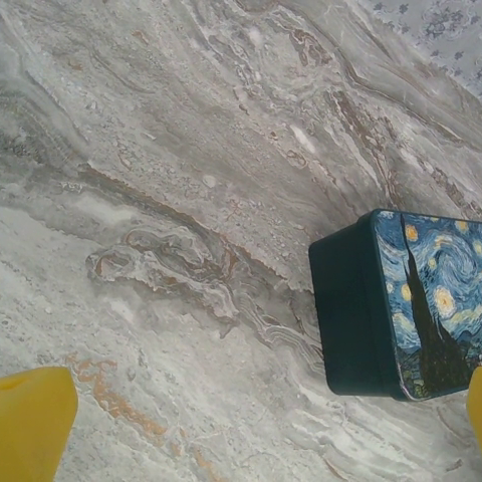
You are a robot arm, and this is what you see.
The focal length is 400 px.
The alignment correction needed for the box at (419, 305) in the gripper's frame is 10.2cm to the right and 8.4cm down.
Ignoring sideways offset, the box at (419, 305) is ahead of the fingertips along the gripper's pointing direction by 15.6cm.
